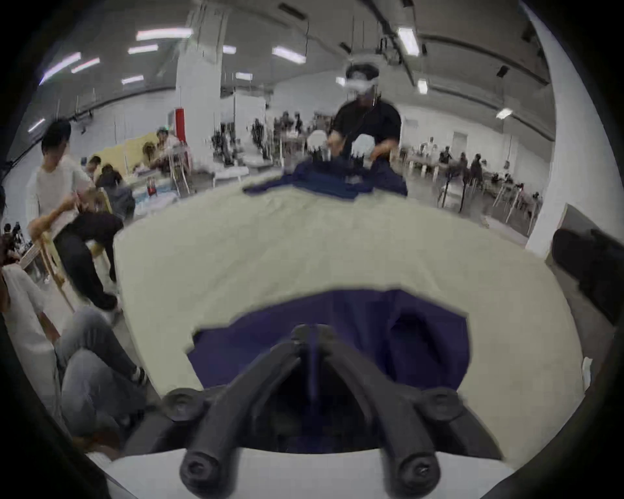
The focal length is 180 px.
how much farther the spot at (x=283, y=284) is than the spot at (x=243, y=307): 0.046 m
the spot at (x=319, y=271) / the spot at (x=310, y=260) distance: 0.037 m
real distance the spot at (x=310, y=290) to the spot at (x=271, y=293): 0.073 m
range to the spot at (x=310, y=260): 0.400 m
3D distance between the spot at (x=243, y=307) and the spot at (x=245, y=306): 0.005 m
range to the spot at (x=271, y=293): 0.323 m
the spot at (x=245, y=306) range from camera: 0.298 m
